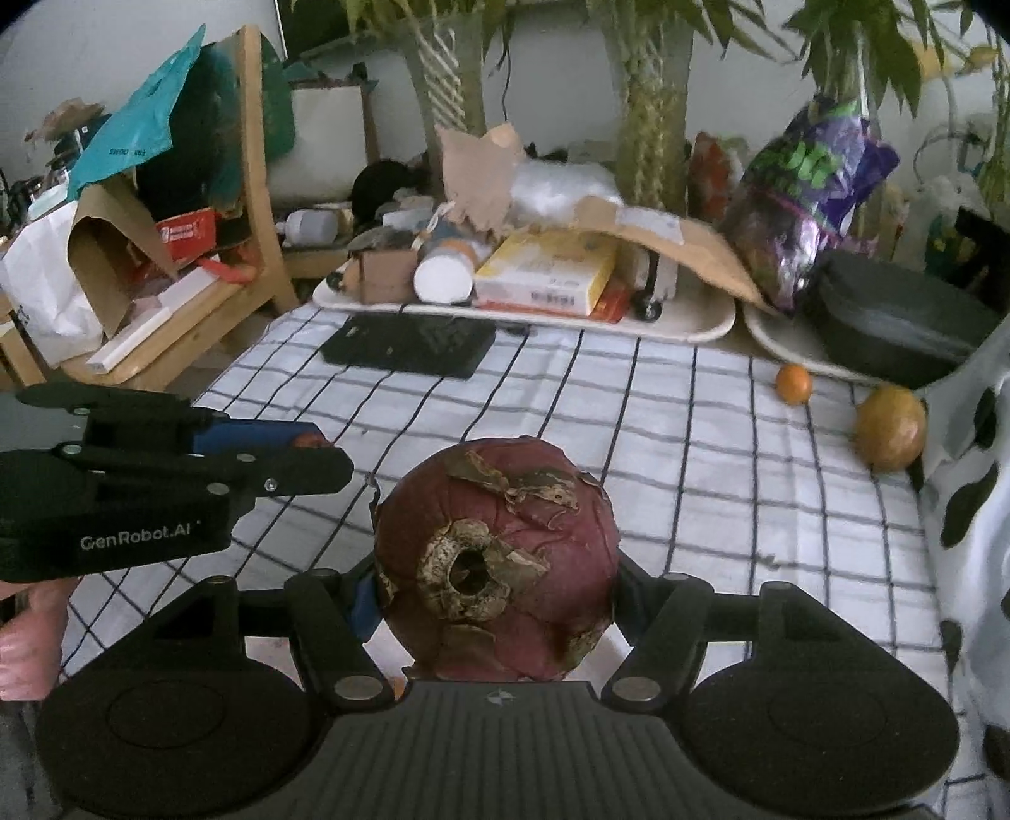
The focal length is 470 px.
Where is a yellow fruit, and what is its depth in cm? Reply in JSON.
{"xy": [892, 417], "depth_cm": 22.4}
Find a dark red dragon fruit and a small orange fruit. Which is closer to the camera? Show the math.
Dark red dragon fruit: at (496, 542), depth ≈ 9.6 cm
Small orange fruit: at (794, 383), depth ≈ 28.8 cm
Compare the depths: 9.6 < 28.8
Answer: dark red dragon fruit
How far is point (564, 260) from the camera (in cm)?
40.3
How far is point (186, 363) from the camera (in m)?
0.651
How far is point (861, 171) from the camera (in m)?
0.262
